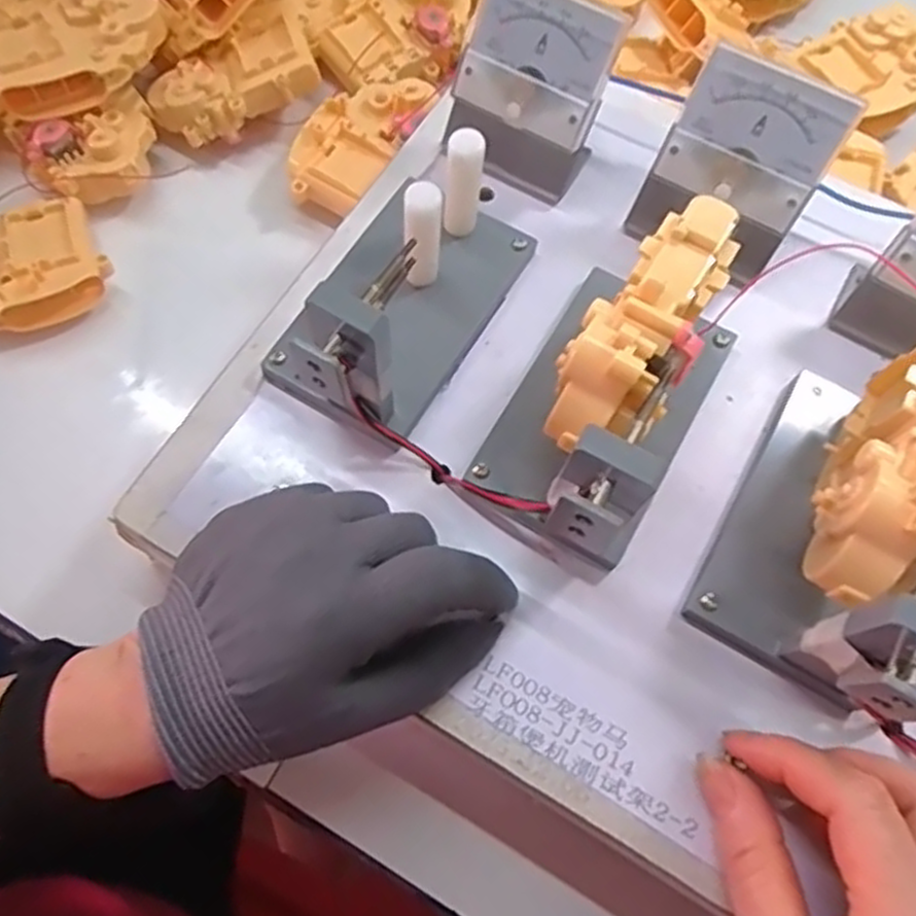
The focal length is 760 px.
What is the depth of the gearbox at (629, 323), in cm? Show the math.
Edges: (735, 209), (558, 448)
Real size ≈ 10.2 cm
Apparent size = √((735 − 558)² + (448 − 209)²) = 297 px
Distance = focal length × real size / apparent size = 760 × 10.2 / 297 = 26.1 cm
